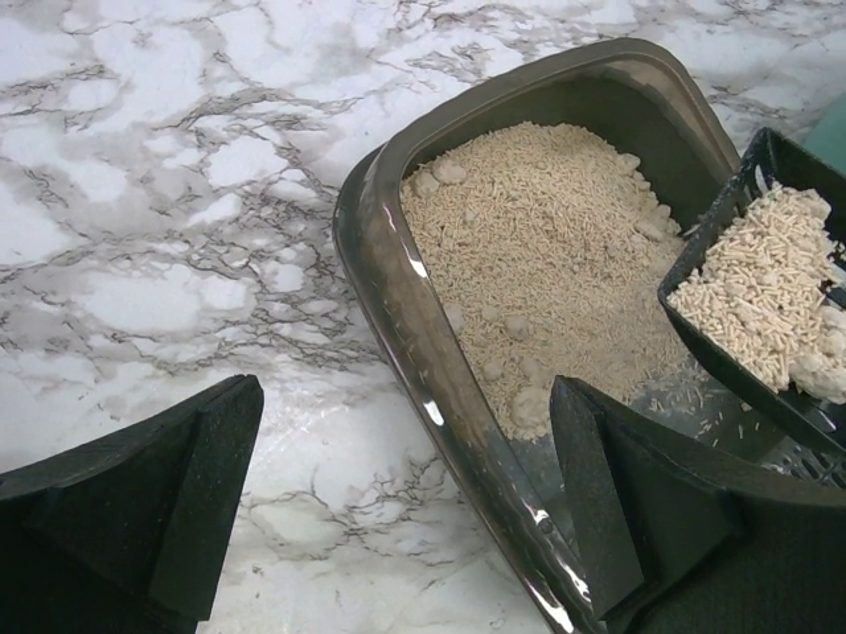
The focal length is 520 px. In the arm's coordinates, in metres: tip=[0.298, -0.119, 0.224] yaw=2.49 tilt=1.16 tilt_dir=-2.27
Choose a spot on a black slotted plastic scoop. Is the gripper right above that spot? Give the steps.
Black slotted plastic scoop: at (773, 159)
Where the gripper would land: (379, 439)
Error right in the picture ≈ 0.155 m
Error up in the picture ≈ 0.102 m
Picture right, in the arm's axes = (cos(yaw), sin(yaw)) = (cos(2.49), sin(2.49)) = (-0.795, 0.606)
Picture up, in the arm's axes = (-sin(yaw), cos(yaw)) = (-0.606, -0.795)
Move = error right × picture right + error up × picture up = 0.155 × (-0.795, 0.606) + 0.102 × (-0.606, -0.795) = (-0.185, 0.013) m
Goal = tip + move = (0.298, -0.119) + (-0.185, 0.013) = (0.113, -0.106) m
Distance to move = √((-0.185)² + 0.013²) = 0.185 m
Lined up (within 0.02 m)? 0.185 ≥ 0.02, so no
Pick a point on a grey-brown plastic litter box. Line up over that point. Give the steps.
Grey-brown plastic litter box: at (624, 89)
Where the gripper would land: (379, 439)
Error right in the picture ≈ 0.155 m
Error up in the picture ≈ 0.224 m
Picture right, in the arm's axes = (cos(yaw), sin(yaw)) = (cos(2.49), sin(2.49)) = (-0.795, 0.606)
Picture up, in the arm's axes = (-sin(yaw), cos(yaw)) = (-0.606, -0.795)
Move = error right × picture right + error up × picture up = 0.155 × (-0.795, 0.606) + 0.224 × (-0.606, -0.795) = (-0.259, -0.084) m
Goal = tip + move = (0.298, -0.119) + (-0.259, -0.084) = (0.039, -0.203) m
Distance to move = √((-0.259)² + (-0.084)²) = 0.272 m
Already lined up (within 0.02 m)? 0.272 ≥ 0.02, so no
